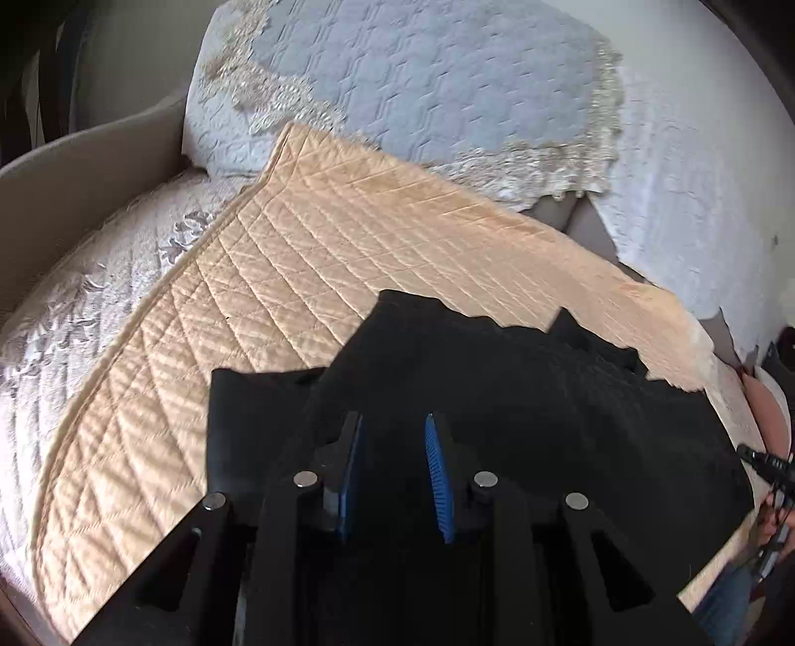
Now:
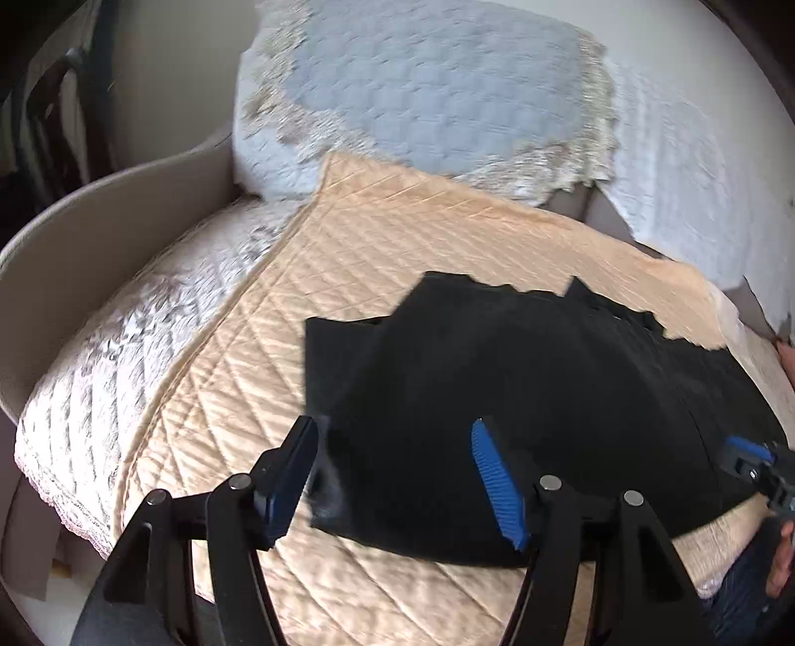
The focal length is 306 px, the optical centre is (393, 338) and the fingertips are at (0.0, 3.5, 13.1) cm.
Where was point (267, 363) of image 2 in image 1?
[164, 432]
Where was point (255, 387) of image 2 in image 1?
[150, 471]
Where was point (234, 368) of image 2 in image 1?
[126, 437]
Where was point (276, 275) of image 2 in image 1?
[193, 285]
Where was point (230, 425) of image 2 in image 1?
[125, 524]
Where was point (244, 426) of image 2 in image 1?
[141, 525]
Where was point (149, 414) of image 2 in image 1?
[41, 490]
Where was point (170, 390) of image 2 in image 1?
[58, 461]
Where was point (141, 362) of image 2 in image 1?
[36, 404]
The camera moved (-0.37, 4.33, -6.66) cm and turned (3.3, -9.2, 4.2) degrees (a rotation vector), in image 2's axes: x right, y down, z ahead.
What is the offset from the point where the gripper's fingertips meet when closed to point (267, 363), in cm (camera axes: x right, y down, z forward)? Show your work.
Match in image 1: (164, 432)
Lens distortion: too large to triangulate
Depth ≈ 19.3 cm
Right of the camera ≈ -8.5 cm
Down from the camera ≈ 1.6 cm
From the fingertips = (right, down, depth) - fingertips = (-8.5, 1.6, 19.3) - (0.0, 3.5, 13.1) = (-8.5, -1.9, 6.2) cm
If I closed now, would that point be between the fingertips? no
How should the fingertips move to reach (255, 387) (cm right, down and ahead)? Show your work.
Match in image 1: (150, 471)
Lens distortion: too large to triangulate
Depth ≈ 17.5 cm
Right of the camera ≈ -8.6 cm
Down from the camera ≈ 3.1 cm
From the fingertips = (right, down, depth) - fingertips = (-8.6, 3.1, 17.5) - (0.0, 3.5, 13.1) = (-8.6, -0.4, 4.4) cm
If I closed now, would that point be between the fingertips? no
